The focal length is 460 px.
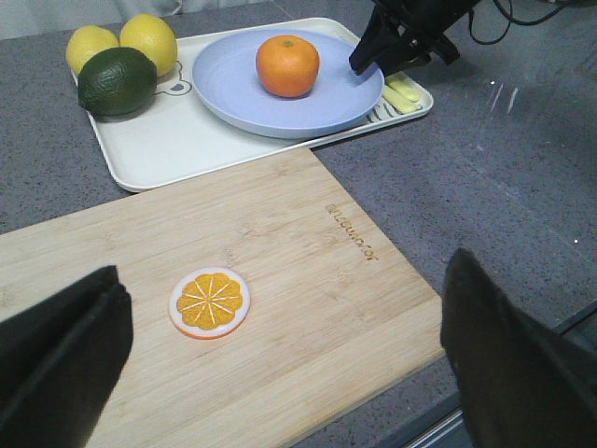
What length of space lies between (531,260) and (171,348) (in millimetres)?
297

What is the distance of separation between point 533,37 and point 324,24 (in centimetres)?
31.9

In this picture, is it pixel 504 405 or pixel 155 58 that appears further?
pixel 155 58

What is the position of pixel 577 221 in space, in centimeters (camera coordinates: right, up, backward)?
(25.6, -1.7, -42.4)

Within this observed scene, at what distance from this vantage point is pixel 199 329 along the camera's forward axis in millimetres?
313

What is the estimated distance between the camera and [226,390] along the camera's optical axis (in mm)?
290

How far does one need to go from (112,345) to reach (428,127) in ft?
1.575

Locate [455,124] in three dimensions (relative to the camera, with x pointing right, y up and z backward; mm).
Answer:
(179, 90, -525)

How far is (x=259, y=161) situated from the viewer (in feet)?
1.470

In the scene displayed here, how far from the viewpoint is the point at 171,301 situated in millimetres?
326

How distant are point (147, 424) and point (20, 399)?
0.780 feet

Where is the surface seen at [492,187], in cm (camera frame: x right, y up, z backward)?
(19.1, 1.6, -45.3)

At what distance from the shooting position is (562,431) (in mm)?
67

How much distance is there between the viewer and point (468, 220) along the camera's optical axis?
0.418m

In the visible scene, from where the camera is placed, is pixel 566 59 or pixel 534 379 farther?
pixel 566 59

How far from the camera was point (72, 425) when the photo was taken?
0.078 metres

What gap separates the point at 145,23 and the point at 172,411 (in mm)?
417

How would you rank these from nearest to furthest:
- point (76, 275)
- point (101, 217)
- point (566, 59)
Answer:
point (76, 275)
point (101, 217)
point (566, 59)

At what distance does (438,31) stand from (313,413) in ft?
1.374

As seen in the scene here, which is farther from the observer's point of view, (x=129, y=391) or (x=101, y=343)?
(x=129, y=391)

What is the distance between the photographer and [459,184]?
1.483ft

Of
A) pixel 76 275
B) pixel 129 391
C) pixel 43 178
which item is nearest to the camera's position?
pixel 129 391

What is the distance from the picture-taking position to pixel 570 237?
410 millimetres
